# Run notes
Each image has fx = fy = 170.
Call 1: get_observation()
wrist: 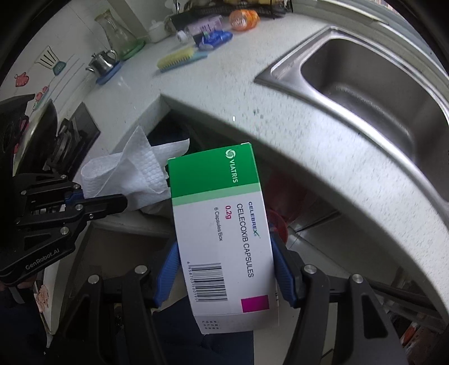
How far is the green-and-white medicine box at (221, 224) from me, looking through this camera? 98 mm
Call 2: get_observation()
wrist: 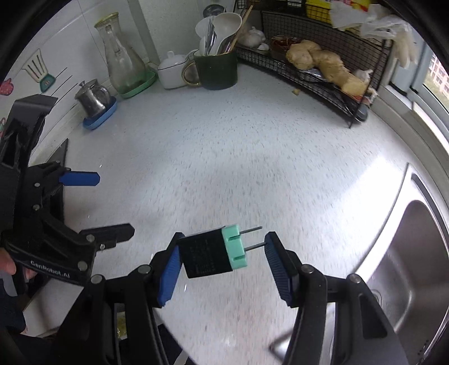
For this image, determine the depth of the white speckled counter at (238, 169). 233 mm
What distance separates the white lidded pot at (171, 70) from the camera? 307 mm
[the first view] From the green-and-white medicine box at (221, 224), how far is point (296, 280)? 53 mm
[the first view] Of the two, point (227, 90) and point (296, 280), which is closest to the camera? Point (296, 280)
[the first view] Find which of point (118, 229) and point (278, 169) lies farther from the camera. Point (118, 229)
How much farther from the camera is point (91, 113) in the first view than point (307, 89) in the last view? 59 mm
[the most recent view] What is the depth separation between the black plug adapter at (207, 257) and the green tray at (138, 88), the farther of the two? 271 mm
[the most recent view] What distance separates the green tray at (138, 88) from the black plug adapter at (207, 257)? 488 mm
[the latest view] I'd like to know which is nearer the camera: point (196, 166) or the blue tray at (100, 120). Point (196, 166)
